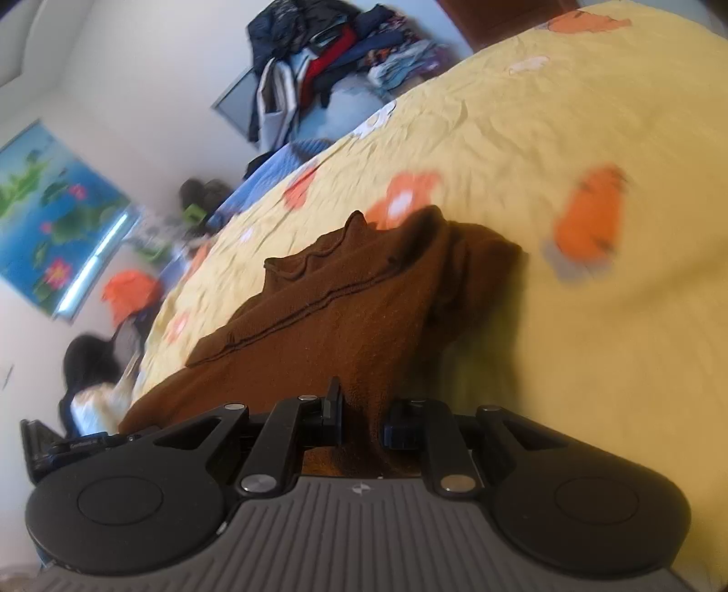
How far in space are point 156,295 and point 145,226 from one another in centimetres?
121.0

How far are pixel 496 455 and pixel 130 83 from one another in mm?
3262

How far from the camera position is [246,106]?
83.19 inches

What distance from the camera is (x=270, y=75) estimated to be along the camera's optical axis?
1.506m

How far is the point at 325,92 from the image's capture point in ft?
5.387

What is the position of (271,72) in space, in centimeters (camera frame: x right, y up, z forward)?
(-49.6, 128.4, 150.2)

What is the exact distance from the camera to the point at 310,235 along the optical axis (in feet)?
1.454

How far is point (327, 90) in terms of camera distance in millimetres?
1636

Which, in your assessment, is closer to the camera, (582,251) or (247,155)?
(582,251)

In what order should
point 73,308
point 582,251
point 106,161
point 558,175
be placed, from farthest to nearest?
point 106,161, point 73,308, point 558,175, point 582,251

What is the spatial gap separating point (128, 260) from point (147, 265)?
163 millimetres

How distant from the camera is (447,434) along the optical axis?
77 mm

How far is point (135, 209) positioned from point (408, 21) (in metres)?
2.487

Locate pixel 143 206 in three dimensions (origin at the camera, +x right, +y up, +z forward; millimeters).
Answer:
(-1830, 834, 2328)

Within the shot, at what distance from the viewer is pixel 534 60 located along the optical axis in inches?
12.52

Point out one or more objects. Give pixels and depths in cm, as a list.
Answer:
- sheet [592, 114]: 20.8 cm

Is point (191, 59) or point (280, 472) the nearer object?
point (280, 472)

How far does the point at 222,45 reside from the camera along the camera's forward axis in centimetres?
173.8
